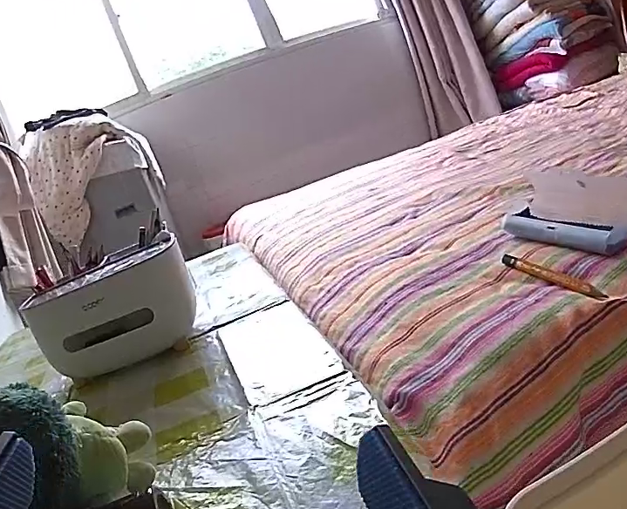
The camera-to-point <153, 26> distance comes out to 2.63 m.
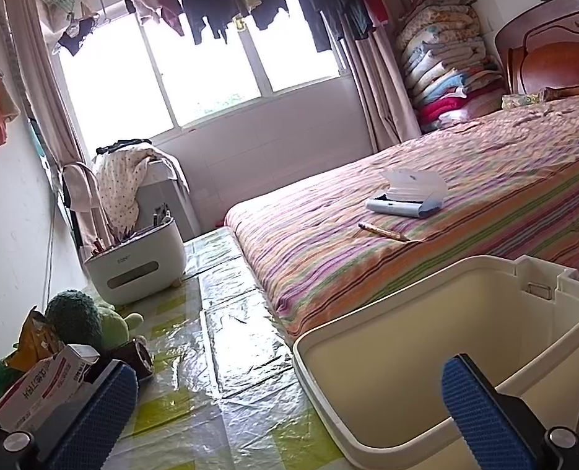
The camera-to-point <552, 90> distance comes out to 1.67 m.
